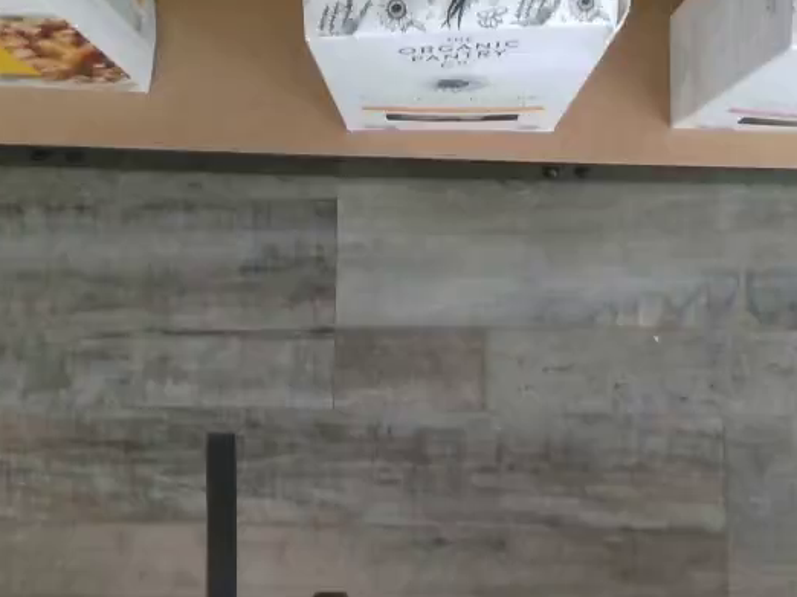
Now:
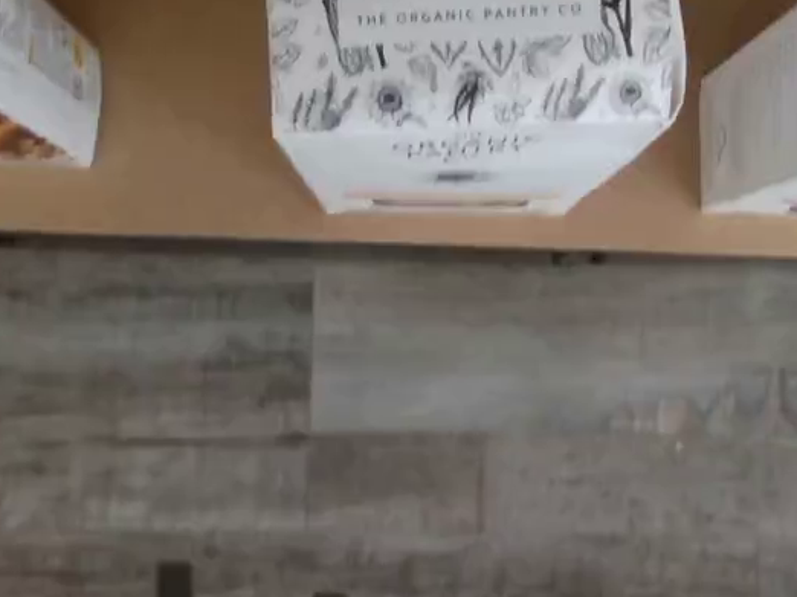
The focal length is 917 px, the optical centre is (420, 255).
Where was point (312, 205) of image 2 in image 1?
[335, 124]
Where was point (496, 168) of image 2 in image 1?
[486, 74]
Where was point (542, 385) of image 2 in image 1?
[537, 286]
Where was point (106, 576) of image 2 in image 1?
[163, 446]
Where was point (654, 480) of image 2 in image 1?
[633, 367]
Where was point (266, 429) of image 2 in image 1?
[298, 324]
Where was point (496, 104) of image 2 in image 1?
[480, 12]
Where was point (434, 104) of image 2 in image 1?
[431, 13]
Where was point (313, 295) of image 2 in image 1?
[337, 209]
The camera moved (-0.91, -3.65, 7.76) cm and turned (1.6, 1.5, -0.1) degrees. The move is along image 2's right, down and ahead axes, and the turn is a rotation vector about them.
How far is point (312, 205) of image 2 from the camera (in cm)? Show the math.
Same point in image 1: (335, 124)
Lens distortion: small
With the camera's turn undone = (335, 124) rotated by (-1.6, -1.5, 0.1) degrees = (311, 150)
Parallax in y = 150 - 205 = -55 px
Pixels from centre = 150 - 255 = -105 px
Depth = (focal length * move down - pixels from centre * move ahead) / parallax = (917 * (-3.65) - (-105) * 7.76) / (-55) = (-3347.05 - (-814.8)) / (-55) = -2532.25 / (-55) = 46.0 cm
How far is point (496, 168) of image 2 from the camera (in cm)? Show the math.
Same point in image 1: (486, 74)
Lens distortion: small
With the camera's turn undone = (486, 74) rotated by (-1.6, -1.5, 0.1) degrees = (462, 101)
Parallax in y = 101 - 168 = -67 px
Pixels from centre = 101 - 255 = -154 px
Depth = (focal length * move down - pixels from centre * move ahead) / parallax = (917 * (-3.65) - (-154) * 7.76) / (-67) = (-3347.05 - (-1195.04)) / (-67) = -2152.01 / (-67) = 32.1 cm
